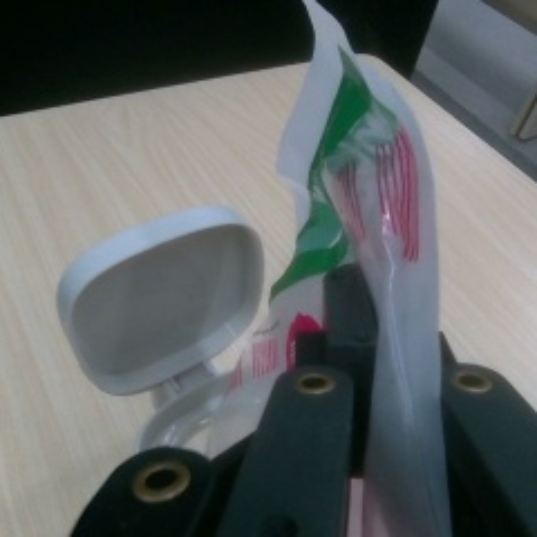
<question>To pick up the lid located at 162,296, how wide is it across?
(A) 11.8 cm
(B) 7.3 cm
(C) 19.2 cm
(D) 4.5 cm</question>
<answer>B</answer>
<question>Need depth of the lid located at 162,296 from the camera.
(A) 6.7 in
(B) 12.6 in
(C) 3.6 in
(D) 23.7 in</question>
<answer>A</answer>
